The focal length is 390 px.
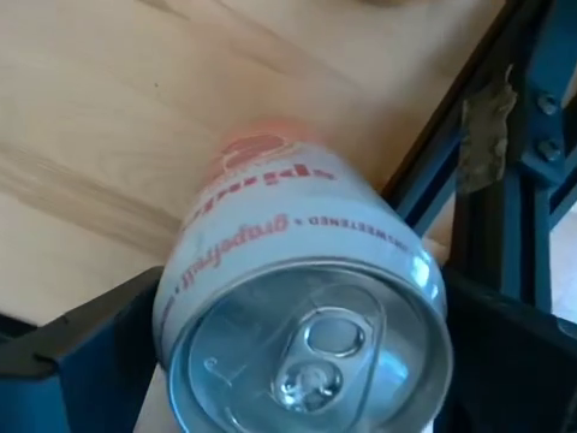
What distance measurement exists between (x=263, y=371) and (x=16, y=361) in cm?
4.7

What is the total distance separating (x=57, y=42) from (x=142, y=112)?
0.04 meters

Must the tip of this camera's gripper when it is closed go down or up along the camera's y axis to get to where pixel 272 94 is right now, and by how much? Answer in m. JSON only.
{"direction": "up", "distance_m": 0.072}

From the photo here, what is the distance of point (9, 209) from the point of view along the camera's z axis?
178mm

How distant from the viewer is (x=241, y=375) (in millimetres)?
84

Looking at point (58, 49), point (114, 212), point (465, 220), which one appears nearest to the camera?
point (465, 220)

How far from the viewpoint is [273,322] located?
0.08 meters

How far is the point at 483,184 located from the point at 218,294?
10.0cm

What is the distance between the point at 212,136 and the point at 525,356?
0.465ft

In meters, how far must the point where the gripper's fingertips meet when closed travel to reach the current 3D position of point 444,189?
0.10

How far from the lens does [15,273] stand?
7.53 inches

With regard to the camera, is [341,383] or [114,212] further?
[114,212]

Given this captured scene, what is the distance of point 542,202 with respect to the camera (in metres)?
0.13

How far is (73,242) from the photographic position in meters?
0.19

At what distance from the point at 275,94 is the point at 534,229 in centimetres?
11.0

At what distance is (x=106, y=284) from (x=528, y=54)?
0.21m

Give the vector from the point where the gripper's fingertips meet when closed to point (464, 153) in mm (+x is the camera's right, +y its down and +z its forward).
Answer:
(60, -42, 37)

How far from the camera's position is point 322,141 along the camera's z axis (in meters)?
0.18

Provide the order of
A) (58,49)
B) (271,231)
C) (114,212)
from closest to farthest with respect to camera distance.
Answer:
1. (271,231)
2. (58,49)
3. (114,212)

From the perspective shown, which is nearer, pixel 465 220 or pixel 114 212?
pixel 465 220

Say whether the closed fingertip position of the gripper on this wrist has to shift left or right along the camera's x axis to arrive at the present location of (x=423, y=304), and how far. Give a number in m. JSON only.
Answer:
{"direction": "right", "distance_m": 0.022}

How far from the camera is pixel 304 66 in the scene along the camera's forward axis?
0.550 ft

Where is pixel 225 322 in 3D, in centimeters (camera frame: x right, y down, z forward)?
(-1.3, 2.1, 7.8)

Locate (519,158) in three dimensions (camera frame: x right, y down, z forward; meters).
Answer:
(0.072, -0.018, 0.124)

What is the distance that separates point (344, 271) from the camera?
75mm

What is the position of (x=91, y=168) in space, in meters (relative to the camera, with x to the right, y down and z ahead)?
(-0.090, -0.022, 0.175)

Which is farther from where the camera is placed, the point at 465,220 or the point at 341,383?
the point at 465,220
